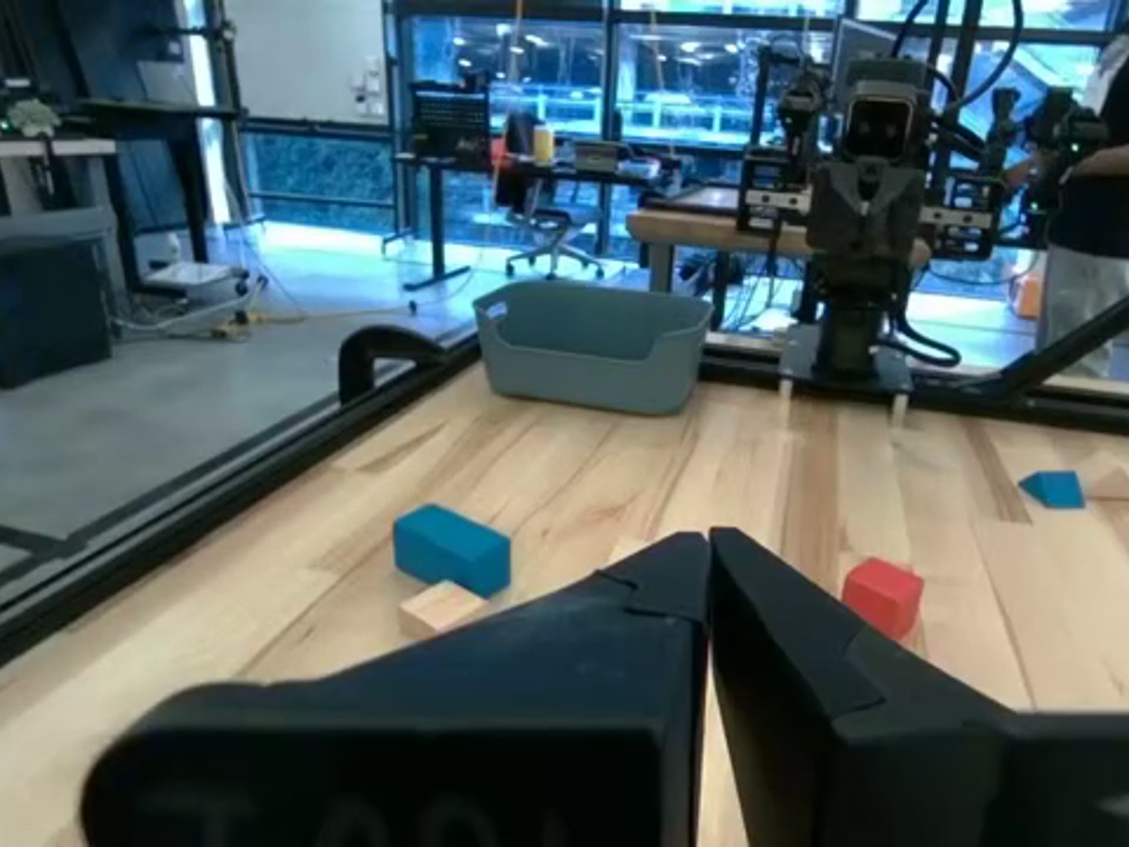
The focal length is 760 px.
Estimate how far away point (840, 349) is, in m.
0.729
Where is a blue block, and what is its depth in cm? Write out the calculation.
Pixel: (448, 549)
Edges: (393, 528), (509, 574)
Span in pixels = sqrt((509 - 393)^2 + (574 - 528)^2) = 125 px
Physical span ≈ 6.9 cm
Distance = focal length * physical span / span in pixels = 760 * 6.9 / 125 = 42.0 cm
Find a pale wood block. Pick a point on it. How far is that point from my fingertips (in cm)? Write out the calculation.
Where the fingertips would meet: pixel (701, 565), depth ≈ 11.0 cm
Pale wood block: pixel (443, 608), depth ≈ 37.0 cm
Ahead = object depth - fingertip depth = 37.0 - 11.0 = 26.0 cm
Right of the fingertips ≈ -10.1 cm
Down from the fingertips ≈ 6.7 cm
Straight-line distance = sqrt(ahead^2 + right^2 + down^2) = sqrt(26.0^2 + (-10.1)^2 + 6.7^2) = 28.7 cm
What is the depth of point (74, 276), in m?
2.923
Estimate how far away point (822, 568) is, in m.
0.450
